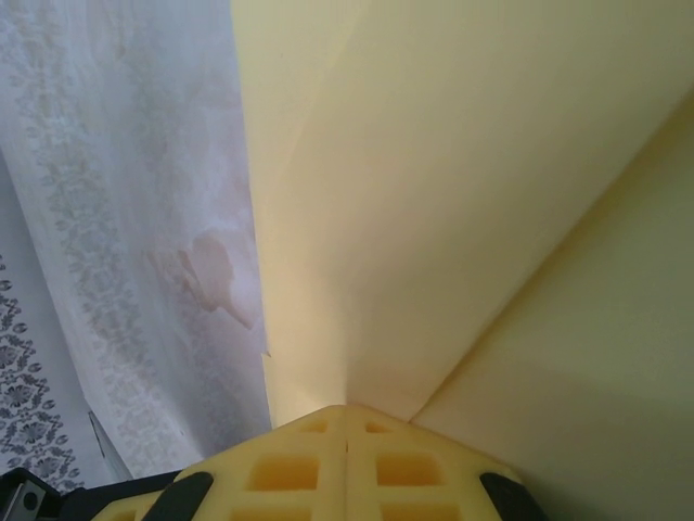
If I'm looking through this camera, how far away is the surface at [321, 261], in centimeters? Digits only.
8.7
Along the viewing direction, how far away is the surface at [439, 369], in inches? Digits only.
2.8
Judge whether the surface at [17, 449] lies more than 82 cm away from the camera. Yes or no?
no
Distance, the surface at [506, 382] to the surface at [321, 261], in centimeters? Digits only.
4.2
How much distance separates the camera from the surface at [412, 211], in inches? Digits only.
2.6
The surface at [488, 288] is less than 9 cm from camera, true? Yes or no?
yes
